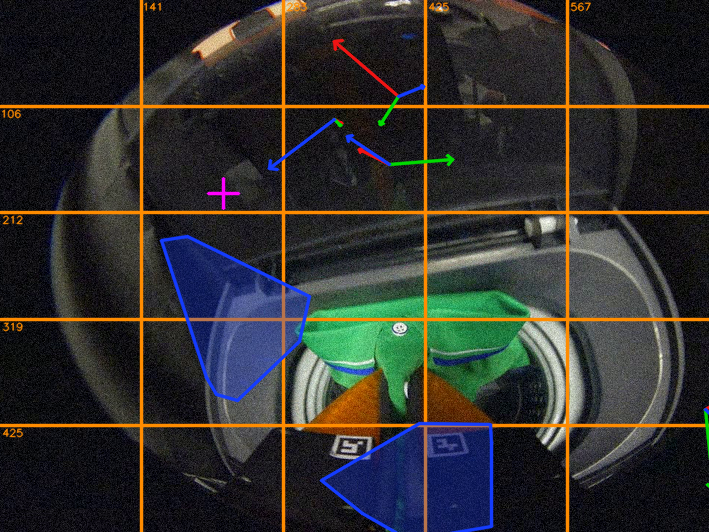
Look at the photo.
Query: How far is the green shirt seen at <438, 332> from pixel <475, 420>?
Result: It's about 0.078 m.
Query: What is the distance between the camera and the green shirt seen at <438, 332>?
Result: Roughly 0.145 m from the viewpoint.
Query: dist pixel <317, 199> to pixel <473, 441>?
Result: It comes to 0.179 m.
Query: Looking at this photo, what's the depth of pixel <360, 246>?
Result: Pixel <360, 246> sits about 0.184 m away.
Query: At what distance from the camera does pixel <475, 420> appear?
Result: The depth is 0.071 m.
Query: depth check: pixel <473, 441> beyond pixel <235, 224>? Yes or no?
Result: No.
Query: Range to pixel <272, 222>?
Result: It's 0.187 m away.
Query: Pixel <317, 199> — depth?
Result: I'd estimate 0.167 m.
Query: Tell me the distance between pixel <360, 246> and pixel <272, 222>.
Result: Around 0.076 m.
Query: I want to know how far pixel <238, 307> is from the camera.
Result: Approximately 0.202 m.
